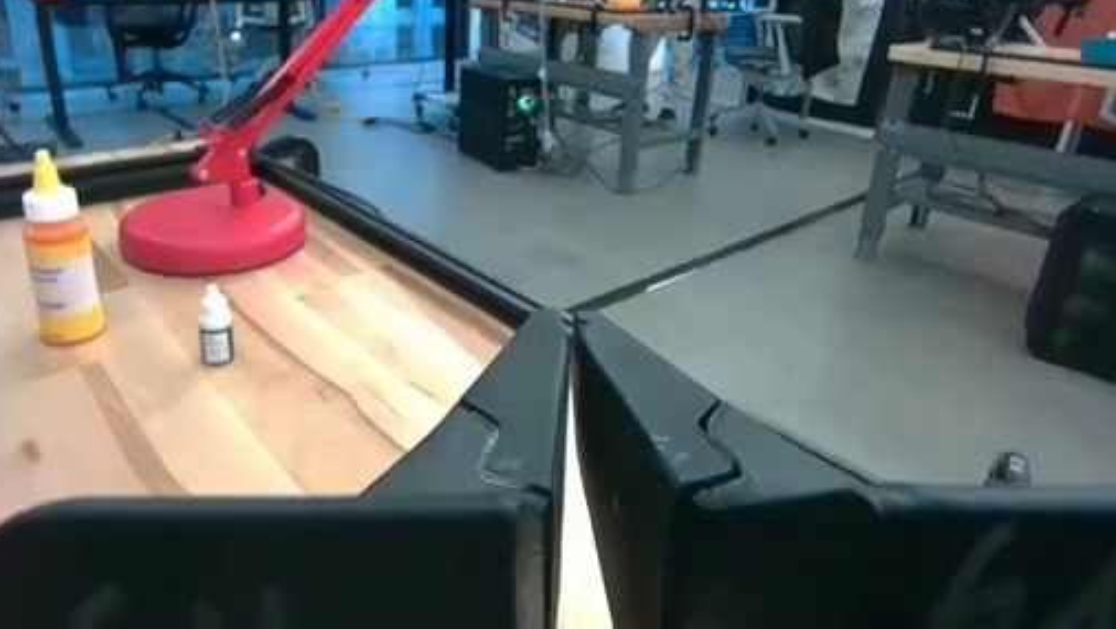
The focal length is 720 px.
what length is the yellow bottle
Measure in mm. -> 120
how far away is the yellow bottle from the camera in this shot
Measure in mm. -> 427
